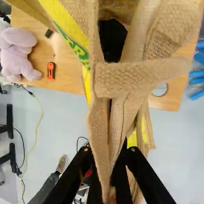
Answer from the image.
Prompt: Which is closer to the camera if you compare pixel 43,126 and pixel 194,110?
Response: Pixel 194,110.

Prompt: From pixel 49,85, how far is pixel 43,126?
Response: ~1.208 meters.

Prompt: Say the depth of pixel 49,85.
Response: ~0.639 meters.

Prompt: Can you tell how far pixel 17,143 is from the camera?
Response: ~1.774 meters.

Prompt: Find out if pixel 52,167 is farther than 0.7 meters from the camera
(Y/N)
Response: Y.

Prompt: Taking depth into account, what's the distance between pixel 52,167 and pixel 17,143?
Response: ~0.731 meters.

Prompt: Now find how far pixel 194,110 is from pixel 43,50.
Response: ~1.454 meters.

